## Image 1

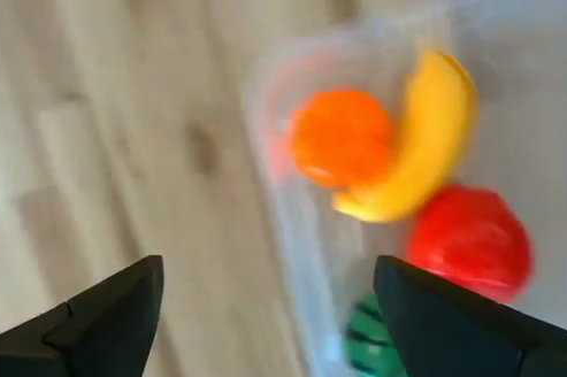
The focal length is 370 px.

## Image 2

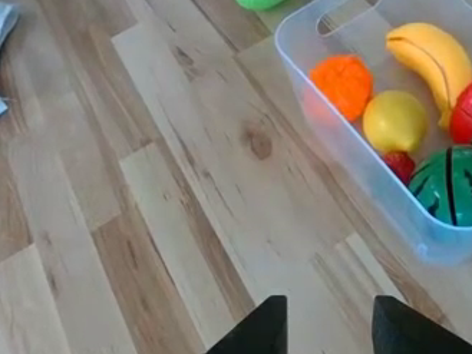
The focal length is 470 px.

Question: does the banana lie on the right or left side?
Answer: right

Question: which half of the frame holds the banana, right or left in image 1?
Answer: right

